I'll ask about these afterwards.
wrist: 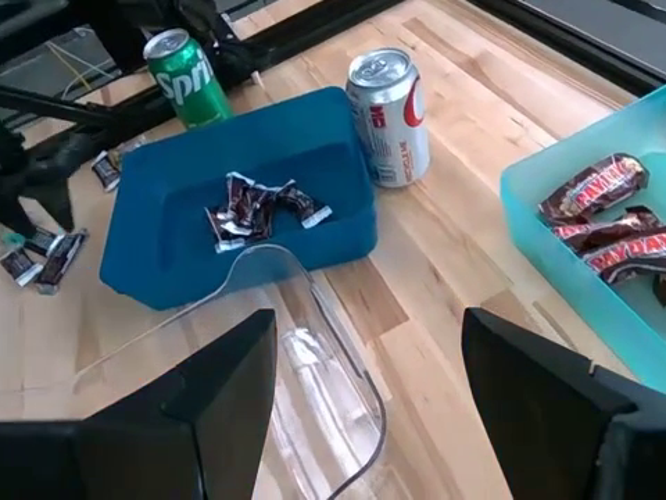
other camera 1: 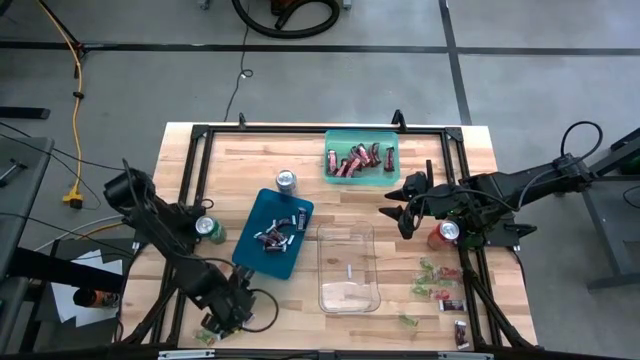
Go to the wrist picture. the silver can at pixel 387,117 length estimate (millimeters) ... 126
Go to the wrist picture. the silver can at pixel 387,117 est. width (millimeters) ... 59
